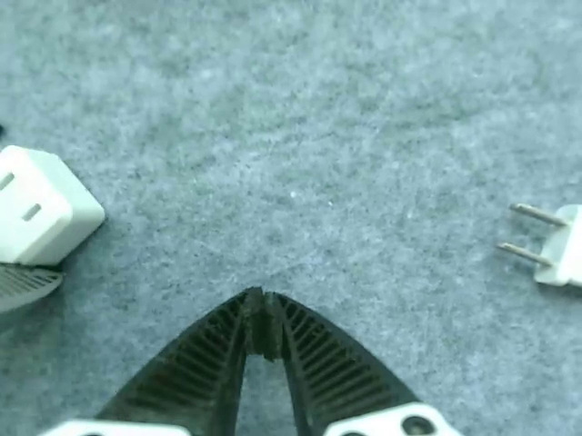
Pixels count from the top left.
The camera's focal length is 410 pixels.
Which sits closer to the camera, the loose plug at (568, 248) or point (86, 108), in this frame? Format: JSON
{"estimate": "loose plug at (568, 248)"}
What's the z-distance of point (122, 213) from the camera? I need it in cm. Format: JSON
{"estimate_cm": 13.6}
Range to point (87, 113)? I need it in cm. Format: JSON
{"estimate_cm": 13.8}
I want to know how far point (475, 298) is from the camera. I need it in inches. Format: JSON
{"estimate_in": 5.0}
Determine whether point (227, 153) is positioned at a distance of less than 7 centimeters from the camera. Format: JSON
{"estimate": false}
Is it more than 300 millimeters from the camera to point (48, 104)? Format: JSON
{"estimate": false}
